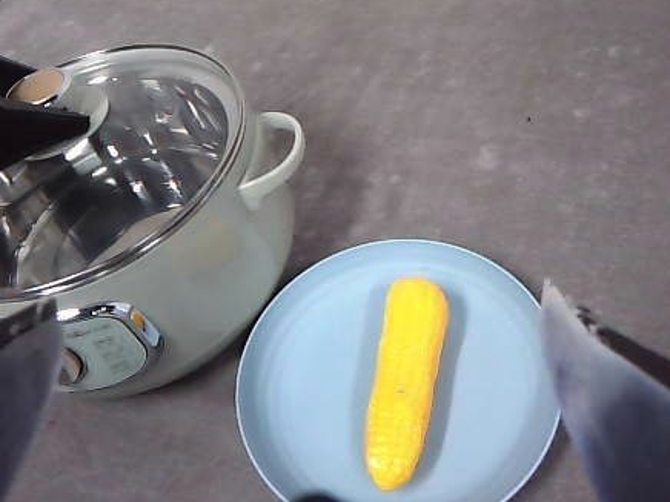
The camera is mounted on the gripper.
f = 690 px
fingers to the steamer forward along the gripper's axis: 10.5 inches
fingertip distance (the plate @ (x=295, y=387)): 13.2 inches
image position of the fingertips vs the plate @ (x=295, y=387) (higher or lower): Higher
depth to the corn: 15.8 inches
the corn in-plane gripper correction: Right 2.3 inches, then down 7.0 inches
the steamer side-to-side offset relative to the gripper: Left 2.1 inches
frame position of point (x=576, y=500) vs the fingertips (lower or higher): Lower
